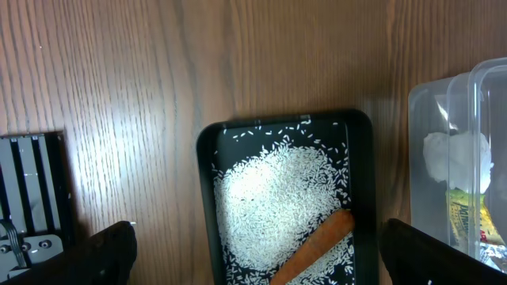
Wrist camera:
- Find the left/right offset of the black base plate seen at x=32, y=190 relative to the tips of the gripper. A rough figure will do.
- Seen from the wrist camera, the black base plate seen at x=32, y=190 is offset from the fingertips by 230 millimetres left.
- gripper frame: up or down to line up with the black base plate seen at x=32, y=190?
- In the gripper's own frame, the vertical direction toward the black base plate seen at x=32, y=190 is down.
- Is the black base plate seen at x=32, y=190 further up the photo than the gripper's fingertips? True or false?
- True.
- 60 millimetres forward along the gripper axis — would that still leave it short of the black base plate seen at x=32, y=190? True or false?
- true
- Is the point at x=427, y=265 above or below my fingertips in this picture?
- In the picture, the point at x=427, y=265 is below the fingertips.
